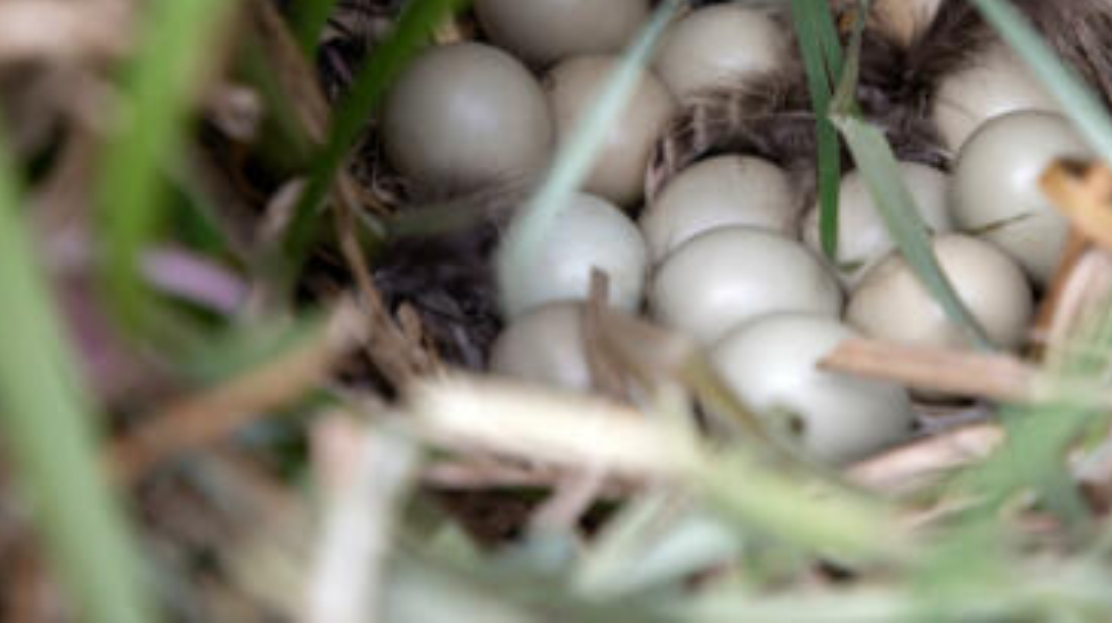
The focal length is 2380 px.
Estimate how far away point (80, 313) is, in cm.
35.4
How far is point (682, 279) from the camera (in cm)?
50.7
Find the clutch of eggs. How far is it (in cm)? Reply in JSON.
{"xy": [749, 203], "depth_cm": 54.1}
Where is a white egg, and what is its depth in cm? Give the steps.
Location: (811, 389)
Edge pixels: (728, 334), (896, 441)
Size in the image = sqrt((896 - 728)^2 + (441 - 334)^2) = 199 px
Real size: about 3.9 cm
Depth = focal length * real size / size in the image = 2380 * 3.9 / 199 = 46.6 cm
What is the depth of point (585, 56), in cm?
56.8
